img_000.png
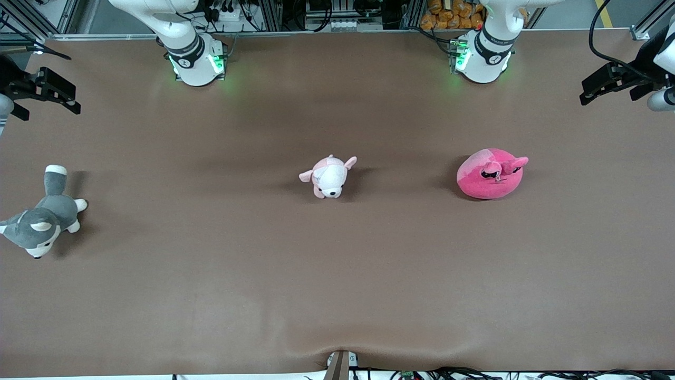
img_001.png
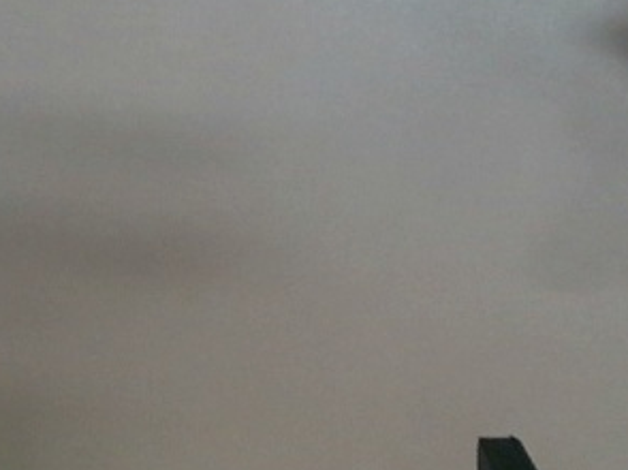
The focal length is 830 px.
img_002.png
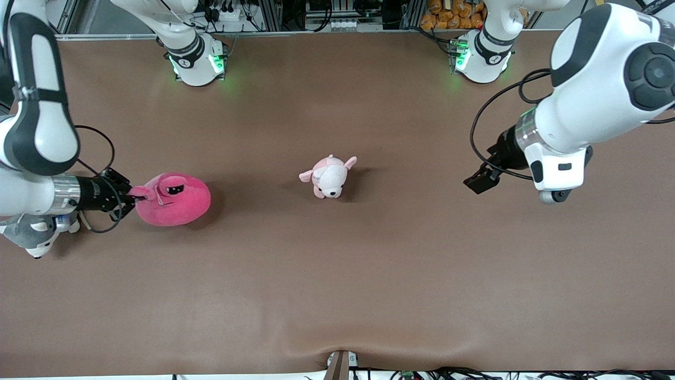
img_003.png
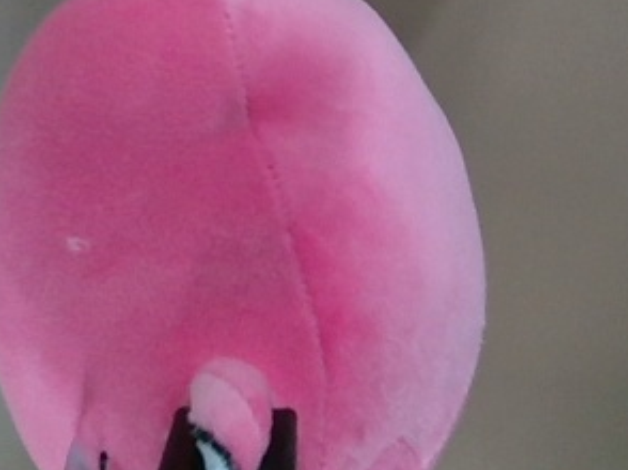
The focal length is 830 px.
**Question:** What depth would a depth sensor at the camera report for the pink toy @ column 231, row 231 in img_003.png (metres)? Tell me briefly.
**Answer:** 0.173 metres, roughly.

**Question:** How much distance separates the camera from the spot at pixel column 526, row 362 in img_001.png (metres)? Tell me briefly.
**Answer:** About 0.696 metres.

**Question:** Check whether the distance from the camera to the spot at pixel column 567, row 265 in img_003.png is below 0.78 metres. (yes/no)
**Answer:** Yes.

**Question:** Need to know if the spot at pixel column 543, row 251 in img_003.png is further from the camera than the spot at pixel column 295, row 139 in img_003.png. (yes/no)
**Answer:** Yes.

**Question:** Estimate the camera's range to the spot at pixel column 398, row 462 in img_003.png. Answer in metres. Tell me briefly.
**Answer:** 0.175 metres, roughly.

